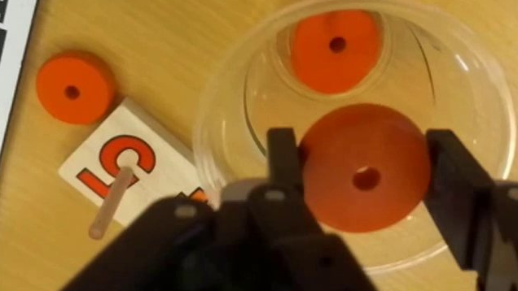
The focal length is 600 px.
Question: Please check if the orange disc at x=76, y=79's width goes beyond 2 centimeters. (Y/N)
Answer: Y.

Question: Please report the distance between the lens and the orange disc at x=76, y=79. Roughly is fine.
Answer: Approx. 11 inches.

